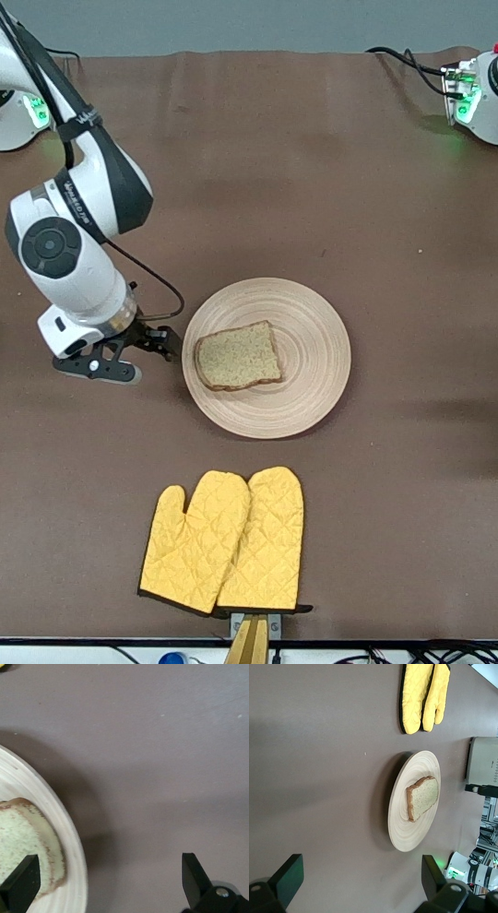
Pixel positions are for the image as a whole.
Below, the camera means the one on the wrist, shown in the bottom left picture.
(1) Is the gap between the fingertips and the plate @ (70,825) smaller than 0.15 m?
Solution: yes
